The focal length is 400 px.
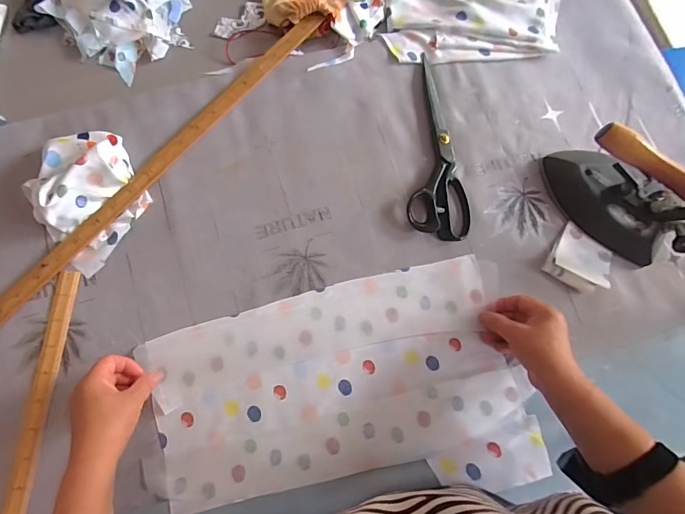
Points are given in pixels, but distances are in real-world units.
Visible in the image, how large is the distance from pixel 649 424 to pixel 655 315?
147mm

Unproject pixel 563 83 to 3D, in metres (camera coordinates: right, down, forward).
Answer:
(0.347, -0.276, 0.658)

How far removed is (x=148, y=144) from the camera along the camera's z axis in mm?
556

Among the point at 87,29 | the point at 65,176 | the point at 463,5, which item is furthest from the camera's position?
the point at 463,5

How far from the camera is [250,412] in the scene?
50.8 centimetres

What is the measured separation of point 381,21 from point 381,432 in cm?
63.4

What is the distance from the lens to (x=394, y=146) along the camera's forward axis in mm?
605

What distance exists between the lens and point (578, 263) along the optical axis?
0.582 m

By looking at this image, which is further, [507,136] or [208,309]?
[507,136]

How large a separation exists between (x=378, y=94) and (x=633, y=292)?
1.538ft

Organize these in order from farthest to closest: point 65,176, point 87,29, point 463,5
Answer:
point 463,5, point 87,29, point 65,176

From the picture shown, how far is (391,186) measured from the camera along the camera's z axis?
0.588m

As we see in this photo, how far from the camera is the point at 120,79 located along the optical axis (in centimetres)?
59.7

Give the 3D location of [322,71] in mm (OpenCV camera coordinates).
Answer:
(-33, -291, 615)

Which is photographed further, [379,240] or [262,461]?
[379,240]

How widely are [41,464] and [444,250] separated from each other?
23.40 inches

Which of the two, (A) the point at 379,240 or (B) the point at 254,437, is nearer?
(B) the point at 254,437

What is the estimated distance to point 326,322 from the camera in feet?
1.761

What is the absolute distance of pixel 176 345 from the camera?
0.509m

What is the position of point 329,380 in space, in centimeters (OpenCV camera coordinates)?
(-2.0, 16.2, 52.4)

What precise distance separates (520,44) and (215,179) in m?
0.526

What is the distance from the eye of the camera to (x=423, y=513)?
33.0 centimetres

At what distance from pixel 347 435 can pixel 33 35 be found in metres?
0.783
